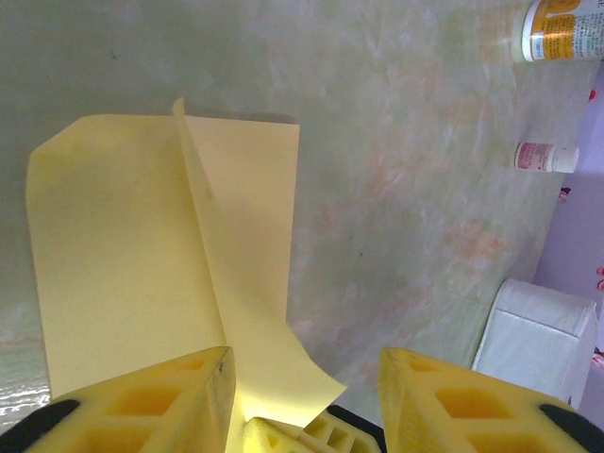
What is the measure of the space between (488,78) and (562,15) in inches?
3.36

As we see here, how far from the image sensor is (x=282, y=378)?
0.512 ft

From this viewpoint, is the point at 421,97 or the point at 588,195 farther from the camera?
the point at 588,195

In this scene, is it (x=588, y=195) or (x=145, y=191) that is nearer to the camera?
(x=145, y=191)

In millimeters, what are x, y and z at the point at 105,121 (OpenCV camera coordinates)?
(-58, -31, 108)

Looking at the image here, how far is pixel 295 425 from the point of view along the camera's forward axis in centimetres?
17.0

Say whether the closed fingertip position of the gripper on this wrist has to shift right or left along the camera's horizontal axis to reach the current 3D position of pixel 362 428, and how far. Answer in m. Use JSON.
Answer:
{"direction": "right", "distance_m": 0.028}

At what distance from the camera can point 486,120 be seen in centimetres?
31.1

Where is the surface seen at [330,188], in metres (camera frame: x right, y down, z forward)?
(0.015, -0.019, 0.188)

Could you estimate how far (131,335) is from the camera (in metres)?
0.129

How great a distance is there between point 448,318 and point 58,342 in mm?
329

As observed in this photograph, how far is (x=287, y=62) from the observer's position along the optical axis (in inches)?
5.93

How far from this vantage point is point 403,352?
8.6cm

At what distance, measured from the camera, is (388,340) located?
0.895ft

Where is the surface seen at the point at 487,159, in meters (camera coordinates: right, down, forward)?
(0.168, -0.061, 0.333)

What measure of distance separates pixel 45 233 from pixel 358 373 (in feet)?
0.685

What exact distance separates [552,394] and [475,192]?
0.243 metres

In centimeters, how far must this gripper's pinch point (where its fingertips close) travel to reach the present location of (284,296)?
8.7

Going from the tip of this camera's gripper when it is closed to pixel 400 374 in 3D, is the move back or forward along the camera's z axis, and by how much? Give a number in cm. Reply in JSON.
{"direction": "back", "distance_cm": 1.9}

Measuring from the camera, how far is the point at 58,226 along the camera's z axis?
106mm

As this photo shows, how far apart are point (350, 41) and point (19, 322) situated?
169 mm

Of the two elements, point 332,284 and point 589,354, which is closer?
point 332,284

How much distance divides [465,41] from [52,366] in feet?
0.958

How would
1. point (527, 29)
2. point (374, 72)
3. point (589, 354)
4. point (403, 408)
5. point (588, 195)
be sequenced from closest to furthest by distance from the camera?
point (403, 408) → point (374, 72) → point (527, 29) → point (589, 354) → point (588, 195)

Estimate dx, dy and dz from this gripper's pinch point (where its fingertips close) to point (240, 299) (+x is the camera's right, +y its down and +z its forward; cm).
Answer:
(-2.7, 0.0, 5.8)

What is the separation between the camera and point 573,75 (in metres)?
0.488

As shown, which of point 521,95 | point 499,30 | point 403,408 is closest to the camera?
point 403,408
